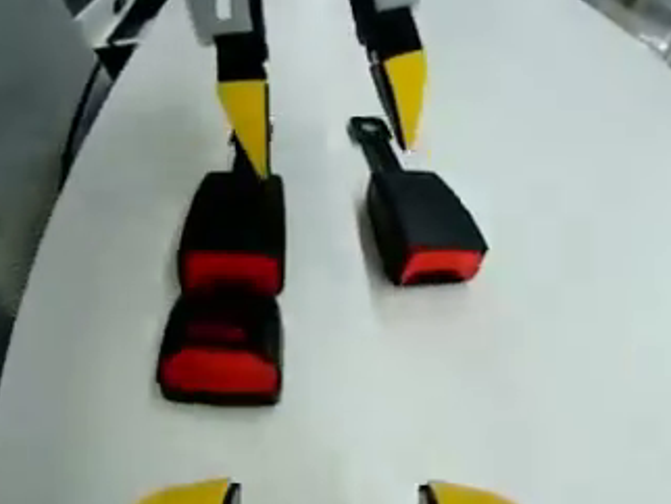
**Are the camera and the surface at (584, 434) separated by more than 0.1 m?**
Yes.

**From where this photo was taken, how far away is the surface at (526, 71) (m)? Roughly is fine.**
Around 0.49 m.

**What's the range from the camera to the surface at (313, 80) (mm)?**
Around 366 mm.

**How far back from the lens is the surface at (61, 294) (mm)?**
Around 195 mm.

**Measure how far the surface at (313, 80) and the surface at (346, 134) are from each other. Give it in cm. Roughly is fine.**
Around 9 cm.

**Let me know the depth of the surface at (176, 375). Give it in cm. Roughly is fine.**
Around 16 cm.

